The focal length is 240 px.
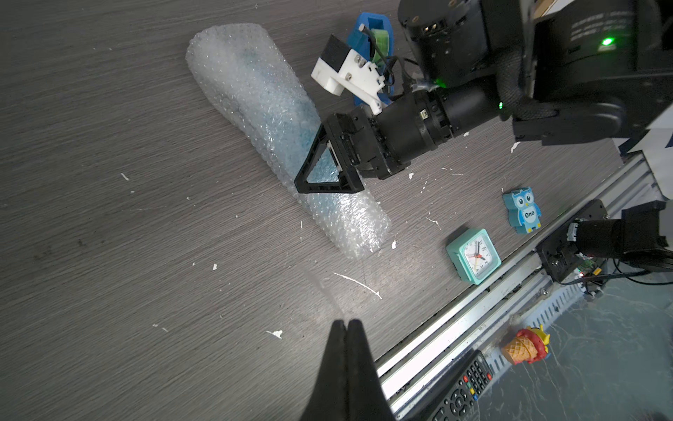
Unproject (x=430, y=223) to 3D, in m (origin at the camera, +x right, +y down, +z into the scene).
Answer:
(0.138, 0.030, 0.368)

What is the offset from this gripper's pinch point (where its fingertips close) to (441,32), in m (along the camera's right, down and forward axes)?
(0.060, -0.147, 0.047)

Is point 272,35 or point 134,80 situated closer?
point 134,80

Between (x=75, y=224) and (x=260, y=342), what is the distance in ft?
0.762

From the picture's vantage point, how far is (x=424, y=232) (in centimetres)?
36.3

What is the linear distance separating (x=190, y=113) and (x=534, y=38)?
0.350 metres

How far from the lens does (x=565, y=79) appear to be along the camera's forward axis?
14.5cm

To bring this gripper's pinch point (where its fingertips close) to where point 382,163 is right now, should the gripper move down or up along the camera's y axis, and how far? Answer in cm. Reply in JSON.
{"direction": "up", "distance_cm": 8.2}

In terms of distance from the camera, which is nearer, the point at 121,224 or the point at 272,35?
the point at 121,224

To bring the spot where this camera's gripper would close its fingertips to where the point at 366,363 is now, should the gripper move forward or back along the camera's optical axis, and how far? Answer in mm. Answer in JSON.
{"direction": "back", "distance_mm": 25}

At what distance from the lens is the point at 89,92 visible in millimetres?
266

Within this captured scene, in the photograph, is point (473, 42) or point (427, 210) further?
point (427, 210)

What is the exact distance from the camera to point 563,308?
1.368 ft

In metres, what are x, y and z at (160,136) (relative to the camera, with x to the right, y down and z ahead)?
(-0.218, -0.074, 0.280)

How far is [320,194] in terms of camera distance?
10.82 inches

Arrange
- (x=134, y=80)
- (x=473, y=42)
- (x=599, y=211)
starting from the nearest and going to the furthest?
(x=473, y=42), (x=134, y=80), (x=599, y=211)

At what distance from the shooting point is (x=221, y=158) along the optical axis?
0.295 metres

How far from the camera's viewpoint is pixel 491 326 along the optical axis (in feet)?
1.221

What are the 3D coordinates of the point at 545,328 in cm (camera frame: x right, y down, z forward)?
(34.5, 20.2, 40.0)

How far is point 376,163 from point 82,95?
1.110ft

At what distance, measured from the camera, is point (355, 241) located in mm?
287

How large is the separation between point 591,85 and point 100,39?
18.43 inches

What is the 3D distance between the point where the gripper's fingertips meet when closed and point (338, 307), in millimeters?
232

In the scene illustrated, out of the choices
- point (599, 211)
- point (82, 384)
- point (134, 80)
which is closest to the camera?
point (82, 384)

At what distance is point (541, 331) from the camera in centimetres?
36.4

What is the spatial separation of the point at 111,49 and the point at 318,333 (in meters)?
0.409

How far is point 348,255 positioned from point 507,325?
29.6 cm
